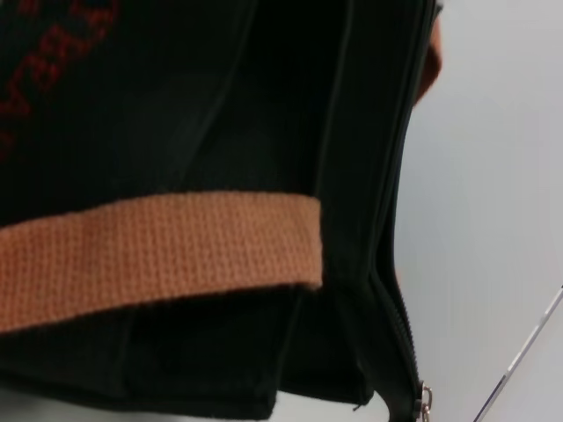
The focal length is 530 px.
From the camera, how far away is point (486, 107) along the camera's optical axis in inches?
18.16

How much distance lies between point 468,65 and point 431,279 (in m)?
0.184

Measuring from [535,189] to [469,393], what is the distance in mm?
191

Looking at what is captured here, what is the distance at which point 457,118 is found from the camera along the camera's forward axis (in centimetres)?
45.5

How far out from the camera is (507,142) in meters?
0.469

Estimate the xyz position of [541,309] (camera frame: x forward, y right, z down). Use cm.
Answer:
(49.0, 23.1, 8.8)

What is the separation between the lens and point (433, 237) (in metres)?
0.458

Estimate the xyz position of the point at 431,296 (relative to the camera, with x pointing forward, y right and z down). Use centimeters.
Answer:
(46.2, 12.4, 7.3)

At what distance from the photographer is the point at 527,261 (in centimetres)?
48.3

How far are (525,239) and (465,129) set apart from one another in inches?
4.53

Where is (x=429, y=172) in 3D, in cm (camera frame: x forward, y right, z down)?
(45.2, 12.0, -3.3)

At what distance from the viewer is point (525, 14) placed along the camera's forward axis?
1.526 ft

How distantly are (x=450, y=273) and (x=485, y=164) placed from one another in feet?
0.325

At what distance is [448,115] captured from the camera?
0.453m

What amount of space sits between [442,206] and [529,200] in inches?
3.36

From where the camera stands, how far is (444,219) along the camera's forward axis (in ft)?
1.505

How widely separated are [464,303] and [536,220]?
0.328 feet

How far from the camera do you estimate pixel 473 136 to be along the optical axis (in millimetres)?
460
